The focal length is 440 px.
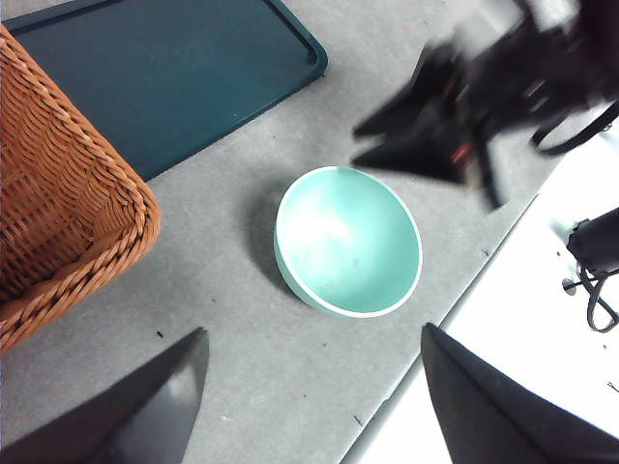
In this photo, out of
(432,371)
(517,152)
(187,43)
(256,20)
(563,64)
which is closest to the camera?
(432,371)

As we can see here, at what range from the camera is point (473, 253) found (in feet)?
1.453

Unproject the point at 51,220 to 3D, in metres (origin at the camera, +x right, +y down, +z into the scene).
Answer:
(-0.176, -0.008, 0.294)

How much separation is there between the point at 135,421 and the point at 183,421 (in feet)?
0.074

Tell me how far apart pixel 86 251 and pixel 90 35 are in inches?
7.50

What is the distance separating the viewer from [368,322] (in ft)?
1.213

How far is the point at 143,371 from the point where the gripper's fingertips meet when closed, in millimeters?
48

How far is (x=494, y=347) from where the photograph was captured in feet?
1.342

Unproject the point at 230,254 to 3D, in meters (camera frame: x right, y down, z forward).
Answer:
(-0.067, 0.017, 0.343)

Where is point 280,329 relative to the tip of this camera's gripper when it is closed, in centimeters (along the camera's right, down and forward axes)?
(-2.9, 4.4, 21.3)

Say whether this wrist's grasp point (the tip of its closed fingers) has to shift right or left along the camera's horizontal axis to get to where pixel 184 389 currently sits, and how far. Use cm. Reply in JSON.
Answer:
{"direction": "left", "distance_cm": 3.2}

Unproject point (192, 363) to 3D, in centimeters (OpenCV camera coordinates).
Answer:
(-3.0, 3.2, 10.7)

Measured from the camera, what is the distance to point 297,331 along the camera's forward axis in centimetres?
34.1

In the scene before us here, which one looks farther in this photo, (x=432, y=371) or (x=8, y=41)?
(x=8, y=41)

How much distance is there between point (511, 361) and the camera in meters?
0.410

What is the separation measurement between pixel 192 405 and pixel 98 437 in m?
0.038

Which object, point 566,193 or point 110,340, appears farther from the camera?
point 566,193

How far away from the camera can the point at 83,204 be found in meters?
0.292

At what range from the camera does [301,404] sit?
321 millimetres

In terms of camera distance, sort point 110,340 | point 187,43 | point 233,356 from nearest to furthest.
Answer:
point 110,340, point 233,356, point 187,43

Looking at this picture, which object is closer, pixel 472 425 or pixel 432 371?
pixel 472 425

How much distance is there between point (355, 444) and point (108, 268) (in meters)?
0.215

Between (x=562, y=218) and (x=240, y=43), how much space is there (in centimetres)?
40.9

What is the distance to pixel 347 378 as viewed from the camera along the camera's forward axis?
1.124 feet

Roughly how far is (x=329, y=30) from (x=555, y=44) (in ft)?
0.906

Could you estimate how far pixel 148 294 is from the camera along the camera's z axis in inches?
12.12

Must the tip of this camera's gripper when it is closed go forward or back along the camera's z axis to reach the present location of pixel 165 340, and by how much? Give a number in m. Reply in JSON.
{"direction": "forward", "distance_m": 0.178}
